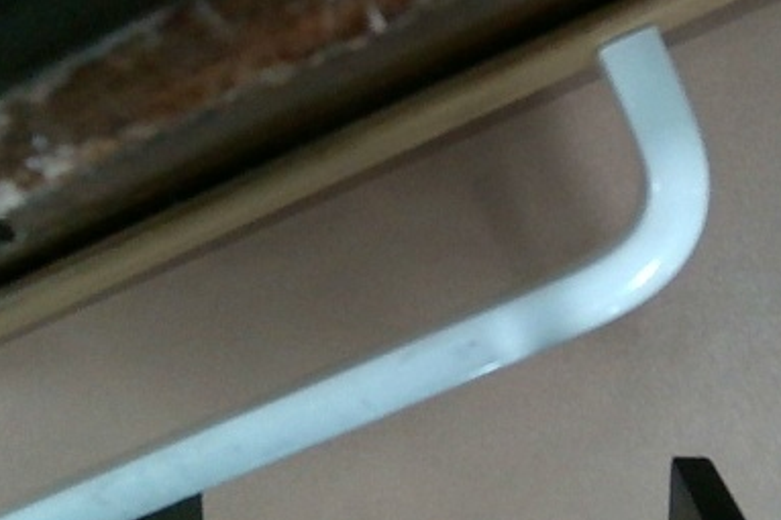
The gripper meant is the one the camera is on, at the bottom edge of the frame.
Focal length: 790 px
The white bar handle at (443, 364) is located 0.082 metres from the end effector's fingertips.
